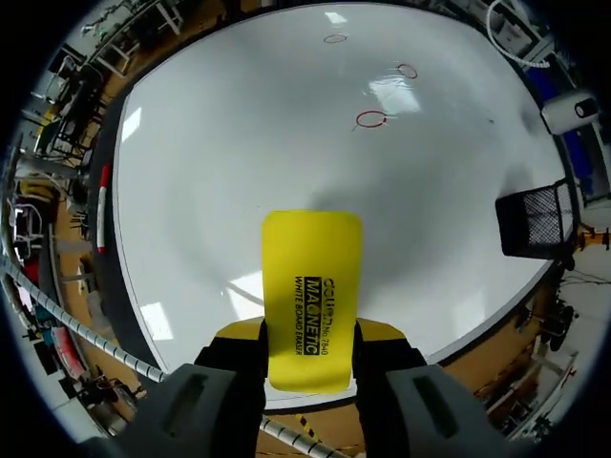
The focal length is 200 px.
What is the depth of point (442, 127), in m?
0.167
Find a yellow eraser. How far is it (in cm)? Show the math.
Position in the image: (312, 248)
Endpoints: (264, 301), (356, 301)
Size in the image = 356 - 264 = 92 px
Physical size: about 4.8 cm
Depth = focal length * physical size / size in the image = 200 * 4.8 / 92 = 10.4 cm
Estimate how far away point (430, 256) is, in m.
0.167
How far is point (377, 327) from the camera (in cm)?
9.8
